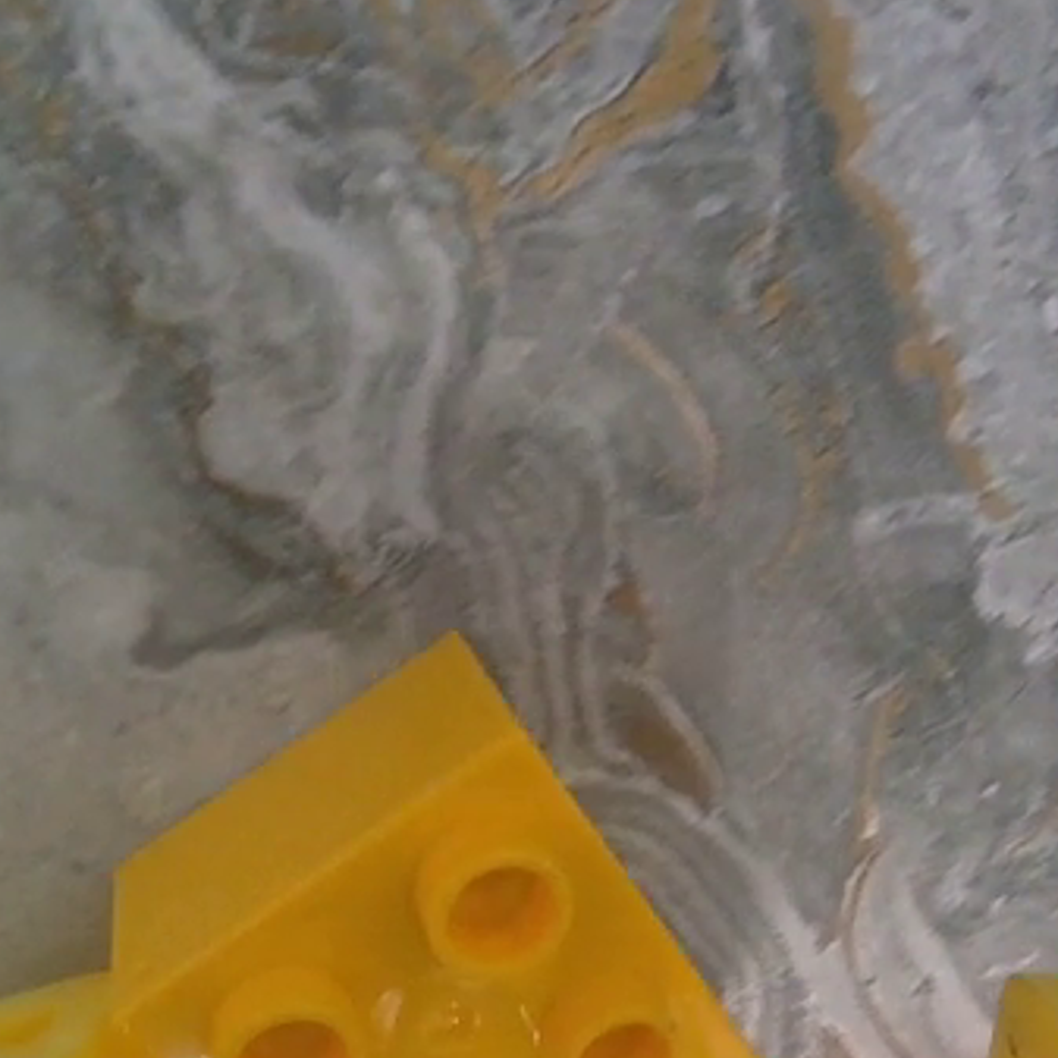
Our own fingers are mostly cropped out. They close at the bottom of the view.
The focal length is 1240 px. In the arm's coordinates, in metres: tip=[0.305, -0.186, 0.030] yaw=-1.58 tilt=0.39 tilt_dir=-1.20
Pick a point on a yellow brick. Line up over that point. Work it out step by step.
Yellow brick: at (387, 955)
Spot straight below the gripper: (585, 1042)
Gap right in the picture ~ -0.015 m
Gap up in the picture ~ 0.014 m
Picture right, in the arm's axes = (cos(yaw), sin(yaw)) = (cos(-1.58), sin(-1.58)) = (-0.009, -1.000)
Picture up, in the arm's axes = (-sin(yaw), cos(yaw)) = (1.000, -0.009)
Move = gap right * picture right + gap up * picture up = -0.015 * (-0.009, -1.000) + 0.014 * (1.000, -0.009) = (0.014, 0.015) m
New position = tip + move = (0.305, -0.186) + (0.014, 0.015) = (0.319, -0.171) m
Length of the move = sqrt(0.014**2 + 0.015**2) = 0.021 m
Lined up before the move (within 0.02 m)? 0.021 >= 0.02, so no
